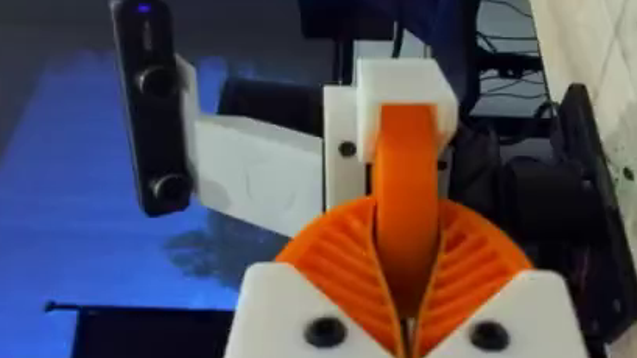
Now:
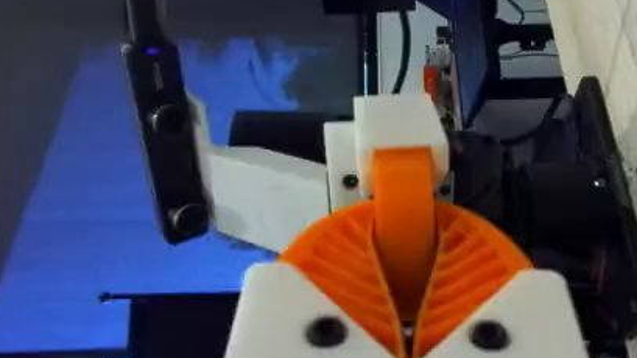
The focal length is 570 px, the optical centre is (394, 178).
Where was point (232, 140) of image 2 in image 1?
[221, 109]
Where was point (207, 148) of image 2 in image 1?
[195, 114]
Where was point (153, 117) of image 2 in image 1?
[140, 79]
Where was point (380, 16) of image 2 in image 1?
[357, 44]
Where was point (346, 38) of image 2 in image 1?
[322, 63]
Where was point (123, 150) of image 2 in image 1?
[85, 159]
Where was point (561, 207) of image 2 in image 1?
[546, 207]
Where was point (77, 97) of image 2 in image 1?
[41, 101]
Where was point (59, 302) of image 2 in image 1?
[0, 314]
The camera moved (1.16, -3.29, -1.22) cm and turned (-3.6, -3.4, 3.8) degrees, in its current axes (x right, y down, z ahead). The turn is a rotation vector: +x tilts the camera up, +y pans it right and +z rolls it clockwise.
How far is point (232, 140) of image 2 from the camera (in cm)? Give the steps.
Match in image 1: (221, 109)
Lens distortion: small
Without the rotation = (221, 109) rotated by (3.6, 3.4, -3.8) degrees = (251, 84)
Disparity in y = 84 - 140 = -56 px
Pixels from centre = 84 - 178 = -94 px
Depth = (focal length × move down - pixels from centre × move ahead) / disparity = (570 × (-3.29) - (-94) × (-1.22)) / (-56) = (-1875.3 - 114.68) / (-56) = -1989.98 / (-56) = 35.5 cm
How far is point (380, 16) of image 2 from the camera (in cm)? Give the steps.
Match in image 1: (357, 44)
Lens distortion: small
Without the rotation = (357, 44) rotated by (3.6, 3.4, -3.8) degrees = (380, 8)
Disparity in y = 8 - 16 = -8 px, too small to triangulate
Depth ≈ 264.3 cm
